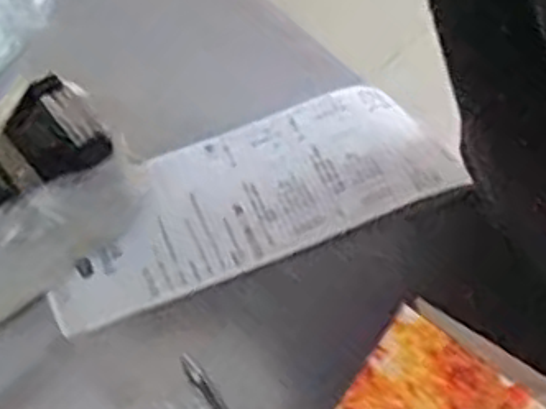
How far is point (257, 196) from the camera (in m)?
0.49
